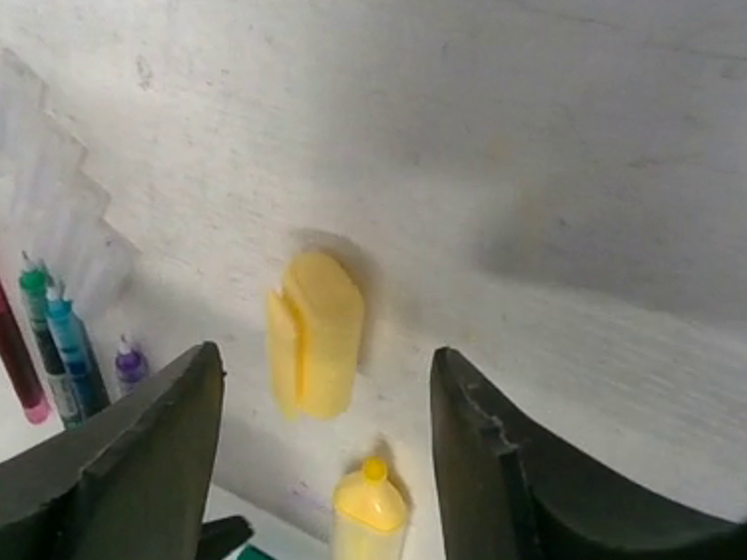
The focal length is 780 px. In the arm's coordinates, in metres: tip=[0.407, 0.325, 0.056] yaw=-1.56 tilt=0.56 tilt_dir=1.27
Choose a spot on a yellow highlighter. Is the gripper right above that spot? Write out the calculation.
Yellow highlighter: at (319, 307)
Spot straight below the gripper: (410, 266)
Offset right in the image ≈ -0.015 m
Offset up in the image ≈ -0.009 m
Image right, in the arm's axes = (cos(yaw), sin(yaw)) = (cos(-1.56), sin(-1.56)) = (0.011, -1.000)
Image up, in the arm's axes = (-sin(yaw), cos(yaw)) = (1.000, 0.011)
Move = offset right · image right + offset up · image up = -0.015 · (0.011, -1.000) + (-0.009) · (1.000, 0.011) = (-0.009, 0.015) m
New position = tip + move = (0.407, 0.325) + (-0.009, 0.015) = (0.398, 0.340) m
Length of the move = √((-0.009)² + 0.015²) = 0.017 m
Lined up (within 0.02 m)? 0.017 < 0.02, so yes
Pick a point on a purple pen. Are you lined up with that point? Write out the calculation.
Purple pen: at (128, 363)
Spot straight below the gripper: (410, 266)
Offset right in the image ≈ -0.101 m
Offset up in the image ≈ -0.085 m
Image right, in the arm's axes = (cos(yaw), sin(yaw)) = (cos(-1.56), sin(-1.56)) = (0.011, -1.000)
Image up, in the arm's axes = (-sin(yaw), cos(yaw)) = (1.000, 0.011)
Move = offset right · image right + offset up · image up = -0.101 · (0.011, -1.000) + (-0.085) · (1.000, 0.011) = (-0.086, 0.100) m
New position = tip + move = (0.407, 0.325) + (-0.086, 0.100) = (0.321, 0.425) m
Length of the move = √((-0.086)² + 0.100²) = 0.132 m
Lined up (within 0.02 m)? 0.132 ≥ 0.02, so no
